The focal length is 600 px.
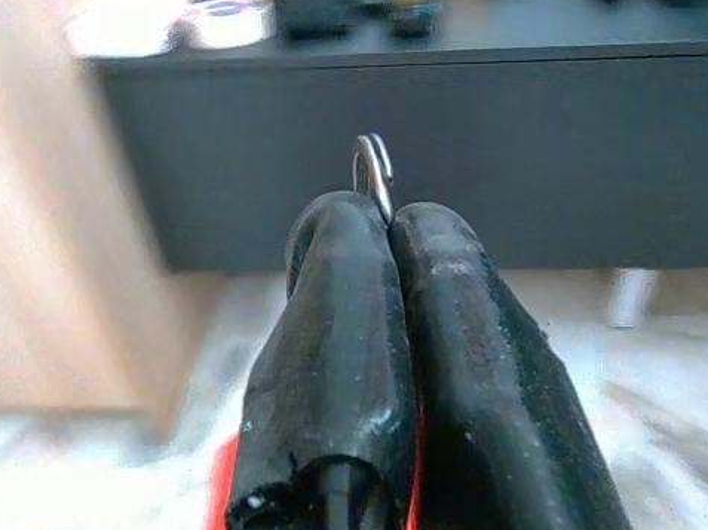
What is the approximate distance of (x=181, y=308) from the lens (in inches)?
38.97

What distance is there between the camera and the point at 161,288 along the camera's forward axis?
3.009ft

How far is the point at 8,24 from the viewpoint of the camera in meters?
0.581

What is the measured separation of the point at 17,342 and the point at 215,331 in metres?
0.377

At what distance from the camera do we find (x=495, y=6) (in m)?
0.774

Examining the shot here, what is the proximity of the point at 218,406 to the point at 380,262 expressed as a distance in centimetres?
98.1

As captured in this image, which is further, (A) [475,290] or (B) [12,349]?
(B) [12,349]

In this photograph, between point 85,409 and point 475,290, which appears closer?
point 475,290

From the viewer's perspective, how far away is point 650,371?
0.983m

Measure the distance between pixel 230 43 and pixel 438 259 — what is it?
72.1 centimetres

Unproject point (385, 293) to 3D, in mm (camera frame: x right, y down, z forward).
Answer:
(3, 3, 66)

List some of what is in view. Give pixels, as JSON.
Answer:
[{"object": "small metal ring", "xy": [371, 171]}]

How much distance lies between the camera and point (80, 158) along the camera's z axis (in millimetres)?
709

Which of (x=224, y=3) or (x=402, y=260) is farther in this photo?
(x=224, y=3)

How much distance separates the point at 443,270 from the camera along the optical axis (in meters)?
0.070

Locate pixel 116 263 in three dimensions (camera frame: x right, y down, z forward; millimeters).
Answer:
(-315, -2, 795)

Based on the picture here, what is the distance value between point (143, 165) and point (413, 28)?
396 millimetres

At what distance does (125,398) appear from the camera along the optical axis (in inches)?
34.37
